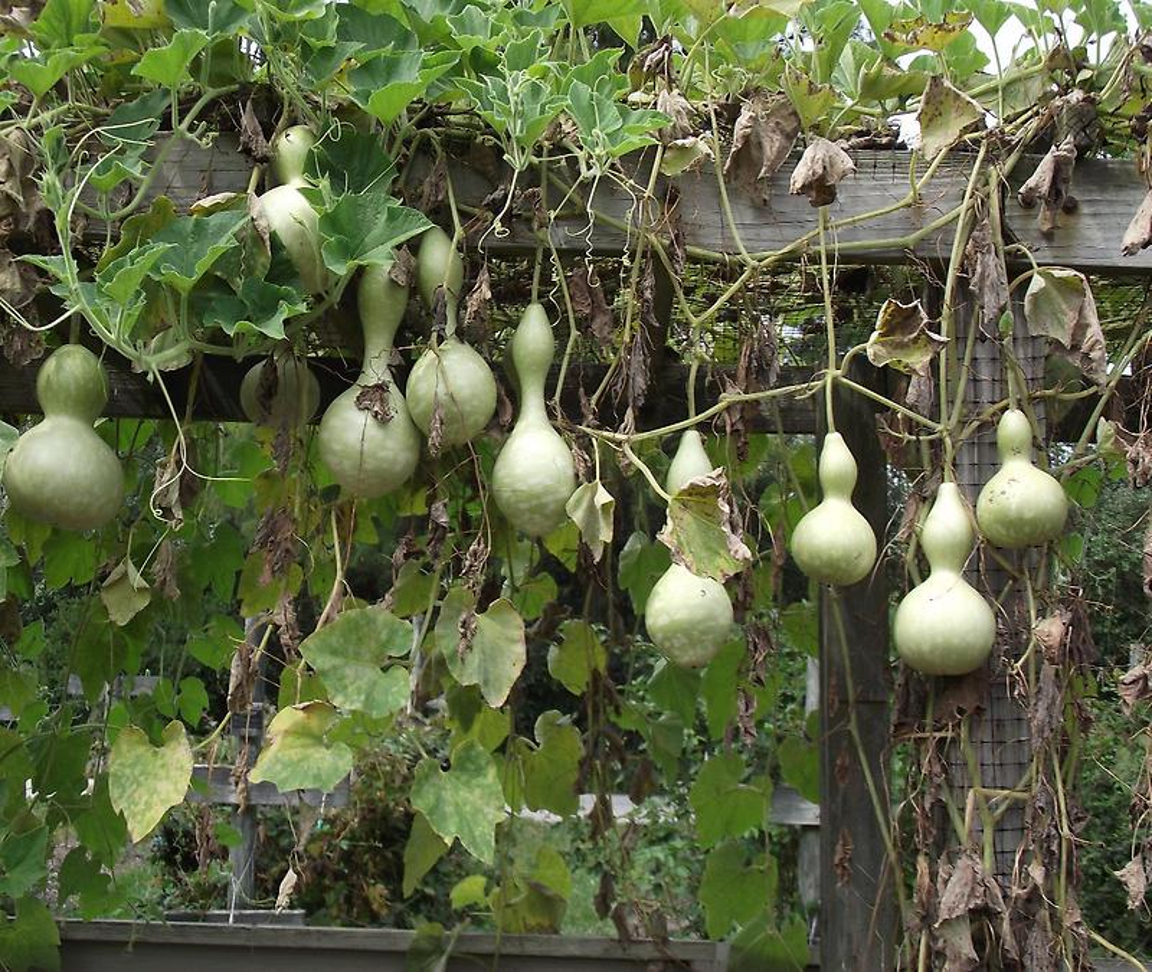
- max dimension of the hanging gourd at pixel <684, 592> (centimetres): 28.2
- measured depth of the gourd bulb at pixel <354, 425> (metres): 2.358
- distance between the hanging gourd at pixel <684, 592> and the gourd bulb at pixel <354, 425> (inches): 17.8
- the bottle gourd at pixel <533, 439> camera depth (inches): 93.8
